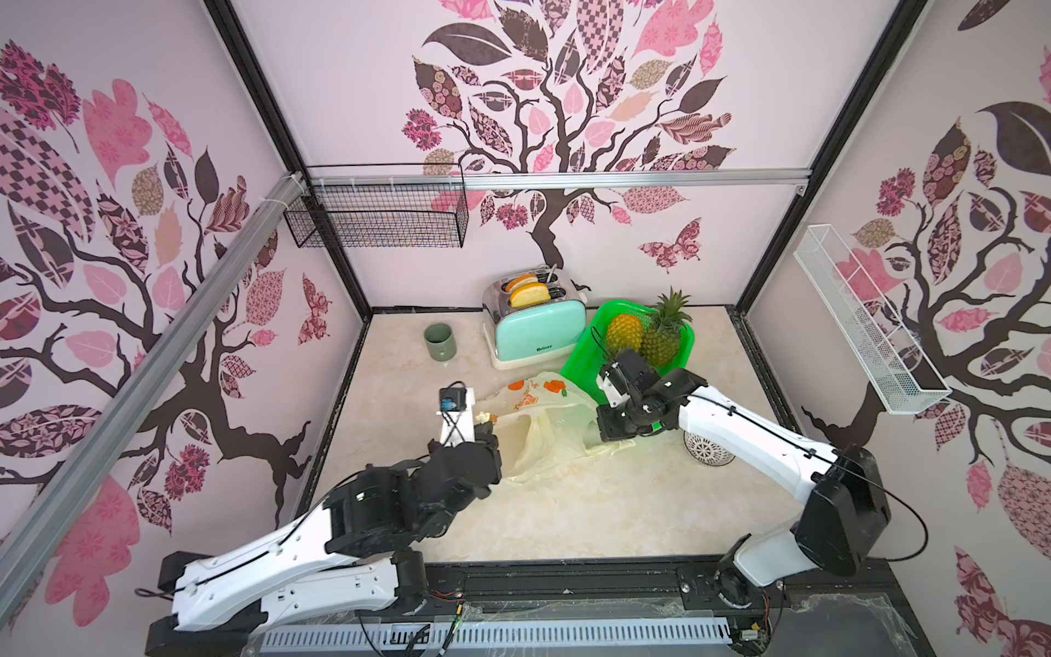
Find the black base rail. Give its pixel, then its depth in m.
(526, 591), 0.763 m
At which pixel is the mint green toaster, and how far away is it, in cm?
(538, 335), 98.6 cm
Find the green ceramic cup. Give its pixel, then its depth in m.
(439, 338), 1.080 m
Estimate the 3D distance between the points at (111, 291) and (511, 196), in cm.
75.3
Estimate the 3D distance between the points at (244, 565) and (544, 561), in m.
0.547
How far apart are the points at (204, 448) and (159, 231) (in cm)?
35.3
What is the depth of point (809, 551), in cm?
47.1
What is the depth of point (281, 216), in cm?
82.3
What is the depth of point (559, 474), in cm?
90.5
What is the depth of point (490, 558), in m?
0.794
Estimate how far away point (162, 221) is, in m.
0.594
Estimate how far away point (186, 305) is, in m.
0.634
